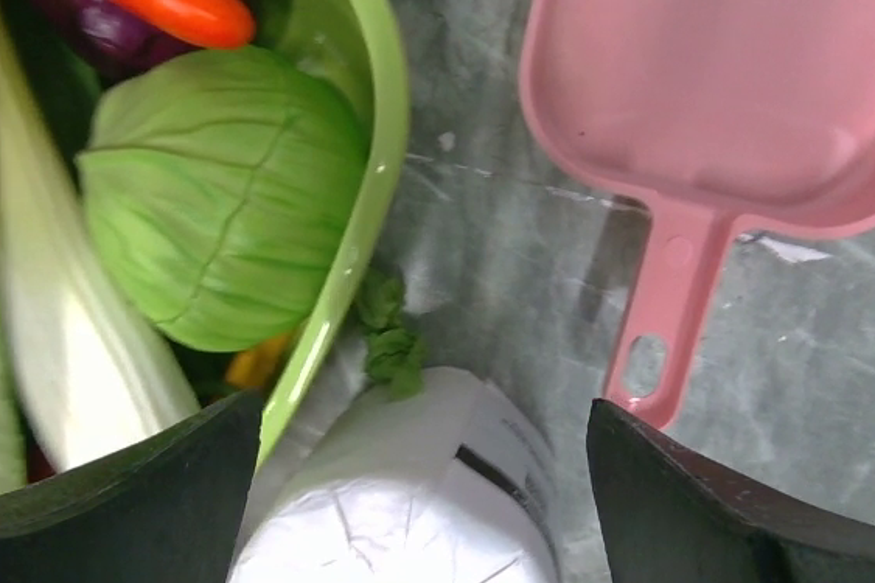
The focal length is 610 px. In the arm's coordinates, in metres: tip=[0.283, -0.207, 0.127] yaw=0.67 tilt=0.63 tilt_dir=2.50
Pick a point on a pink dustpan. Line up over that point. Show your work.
Pink dustpan: at (737, 95)
Spot straight below the gripper: (485, 309)
Gap right in the picture ≈ 0.090 m
Gap up in the picture ≈ 0.085 m
Picture right, in the arm's axes = (cos(yaw), sin(yaw)) = (cos(0.67), sin(0.67)) = (0.784, 0.621)
Picture up, in the arm's axes = (-sin(yaw), cos(yaw)) = (-0.621, 0.784)
Move = gap right · picture right + gap up · picture up = 0.090 · (0.784, 0.621) + 0.085 · (-0.621, 0.784) = (0.018, 0.123) m
New position = tip + move = (0.283, -0.207) + (0.018, 0.123) = (0.301, -0.084) m
Distance to move = √(0.018² + 0.123²) = 0.124 m
Lined up before moving (within 0.02 m)? 0.124 ≥ 0.02, so no
